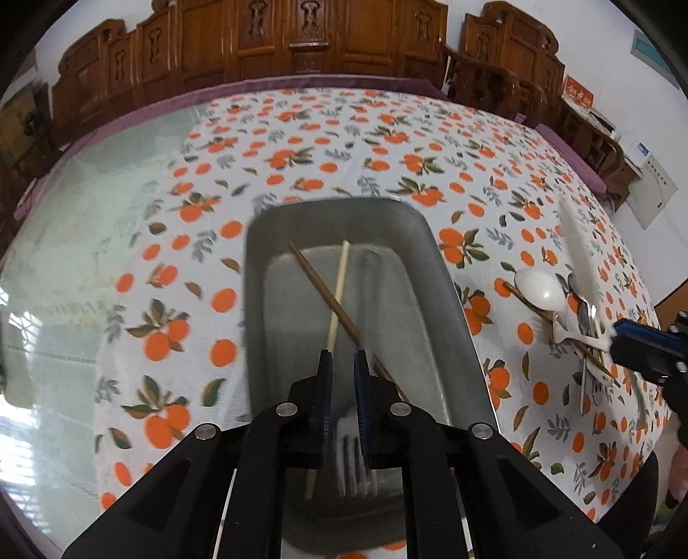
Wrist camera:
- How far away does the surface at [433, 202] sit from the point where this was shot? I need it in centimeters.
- around 26.5 centimeters
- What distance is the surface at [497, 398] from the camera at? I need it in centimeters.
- around 16.8 centimeters
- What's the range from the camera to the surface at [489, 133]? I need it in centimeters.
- around 40.9 centimeters
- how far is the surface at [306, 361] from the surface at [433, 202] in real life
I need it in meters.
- around 0.211 meters
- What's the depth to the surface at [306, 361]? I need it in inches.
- around 6.8 inches
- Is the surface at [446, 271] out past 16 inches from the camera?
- no
